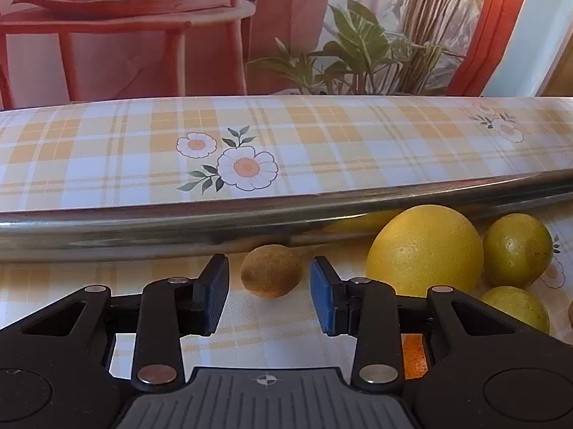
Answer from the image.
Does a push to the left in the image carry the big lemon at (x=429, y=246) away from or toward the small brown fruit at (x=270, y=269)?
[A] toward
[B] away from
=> A
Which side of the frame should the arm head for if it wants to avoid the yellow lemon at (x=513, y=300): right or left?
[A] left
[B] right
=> A
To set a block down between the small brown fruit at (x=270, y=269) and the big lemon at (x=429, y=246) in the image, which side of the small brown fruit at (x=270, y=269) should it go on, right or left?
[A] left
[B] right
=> B
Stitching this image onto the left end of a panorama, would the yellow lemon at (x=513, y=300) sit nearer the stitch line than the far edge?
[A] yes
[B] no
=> A
